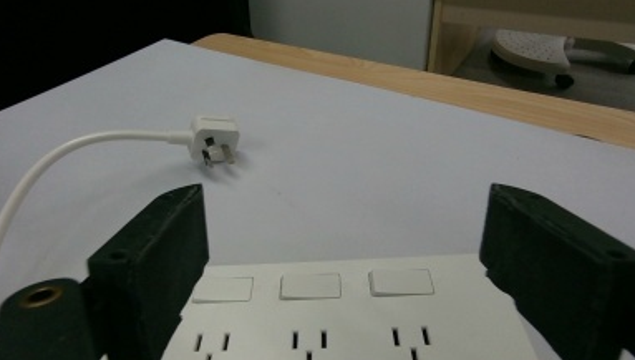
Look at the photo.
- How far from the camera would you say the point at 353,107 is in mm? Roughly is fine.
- Around 347 millimeters.
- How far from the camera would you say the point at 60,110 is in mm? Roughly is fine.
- Around 401 millimeters.
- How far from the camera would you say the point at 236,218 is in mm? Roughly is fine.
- Around 250 millimeters.
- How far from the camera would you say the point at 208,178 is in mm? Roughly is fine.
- Around 286 millimeters.
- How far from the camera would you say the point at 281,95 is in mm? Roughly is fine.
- Around 380 millimeters.
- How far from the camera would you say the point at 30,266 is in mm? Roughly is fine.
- Around 234 millimeters.
